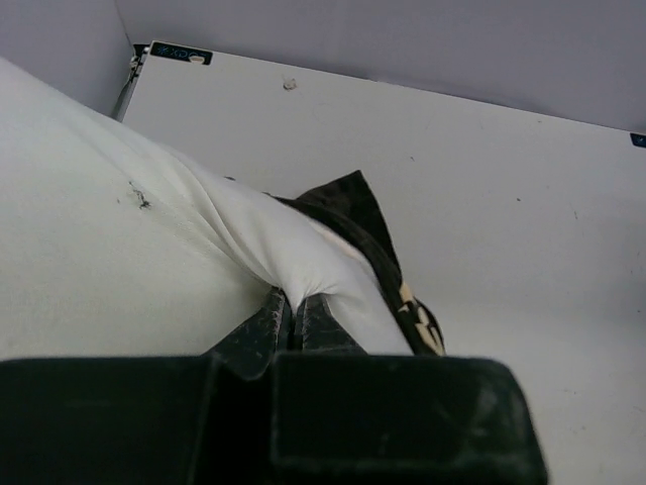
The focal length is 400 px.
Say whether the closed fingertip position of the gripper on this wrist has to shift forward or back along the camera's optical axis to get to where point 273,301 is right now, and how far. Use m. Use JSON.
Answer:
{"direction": "back", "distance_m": 0.030}

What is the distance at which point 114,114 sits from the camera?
0.704 m

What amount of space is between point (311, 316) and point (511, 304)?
61.8 cm

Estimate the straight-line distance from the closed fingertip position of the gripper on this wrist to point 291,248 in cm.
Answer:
1.7

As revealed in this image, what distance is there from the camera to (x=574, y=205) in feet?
2.386

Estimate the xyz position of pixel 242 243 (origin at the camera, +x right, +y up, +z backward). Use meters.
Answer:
(-0.030, 0.001, -0.162)

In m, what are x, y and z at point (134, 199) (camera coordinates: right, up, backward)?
(-0.083, 0.021, -0.181)

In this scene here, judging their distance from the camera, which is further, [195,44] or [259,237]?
[195,44]

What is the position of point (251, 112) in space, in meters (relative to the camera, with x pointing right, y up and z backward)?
(-0.113, 0.239, -0.707)

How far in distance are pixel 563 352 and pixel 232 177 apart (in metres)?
0.595

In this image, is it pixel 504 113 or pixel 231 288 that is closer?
pixel 231 288

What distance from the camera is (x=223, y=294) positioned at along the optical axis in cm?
17.4

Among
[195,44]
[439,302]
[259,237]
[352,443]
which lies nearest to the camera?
[352,443]

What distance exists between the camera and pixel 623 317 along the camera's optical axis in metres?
0.651

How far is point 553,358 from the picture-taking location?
60.7cm

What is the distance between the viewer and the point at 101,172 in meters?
0.183

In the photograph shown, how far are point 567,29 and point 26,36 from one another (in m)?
0.791

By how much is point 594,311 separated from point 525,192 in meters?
0.232

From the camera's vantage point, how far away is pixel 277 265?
149mm

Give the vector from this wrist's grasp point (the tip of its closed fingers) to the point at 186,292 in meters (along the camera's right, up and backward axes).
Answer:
(-0.053, -0.004, -0.029)

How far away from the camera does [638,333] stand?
25.30 inches

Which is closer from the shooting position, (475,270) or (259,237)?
(259,237)

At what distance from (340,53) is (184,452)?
0.797m

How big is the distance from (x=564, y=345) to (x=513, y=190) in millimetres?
279

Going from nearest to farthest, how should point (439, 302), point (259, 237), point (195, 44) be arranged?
1. point (259, 237)
2. point (439, 302)
3. point (195, 44)

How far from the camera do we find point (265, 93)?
727 millimetres

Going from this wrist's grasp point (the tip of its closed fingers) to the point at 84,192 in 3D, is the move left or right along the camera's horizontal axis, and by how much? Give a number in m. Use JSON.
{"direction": "left", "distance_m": 0.104}
